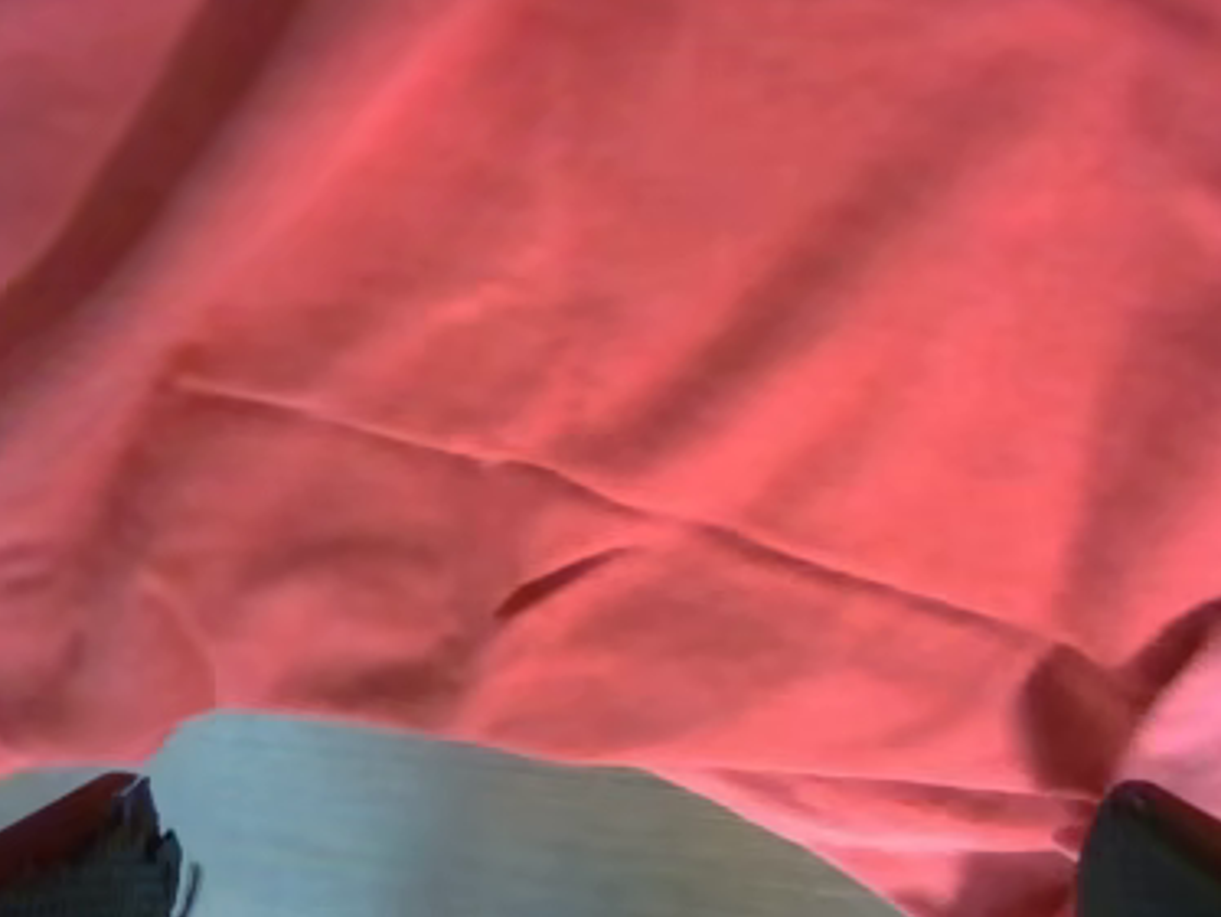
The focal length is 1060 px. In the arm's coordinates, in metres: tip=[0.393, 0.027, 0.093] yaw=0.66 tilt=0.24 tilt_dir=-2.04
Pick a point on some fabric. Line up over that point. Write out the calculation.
Fabric: pixel (824, 334)
Where the gripper would land: (756, 359)
Gap right in the image ≈ 0.011 m
Gap up in the image ≈ 0.006 m
Image right, in the arm's axes = (cos(yaw), sin(yaw)) = (cos(0.66), sin(0.66)) = (0.790, 0.613)
Image up, in the arm's axes = (-sin(yaw), cos(yaw)) = (-0.613, 0.790)
Move = gap right × image right + gap up × image up = 0.011 × (0.790, 0.613) + 0.006 × (-0.613, 0.790) = (0.005, 0.011) m
Goal = tip + move = (0.393, 0.027) + (0.005, 0.011) = (0.398, 0.038) m
Distance to move = √(0.005² + 0.011²) = 0.012 m
Lined up to begin with (within 0.02 m)? 0.012 < 0.02, so yes
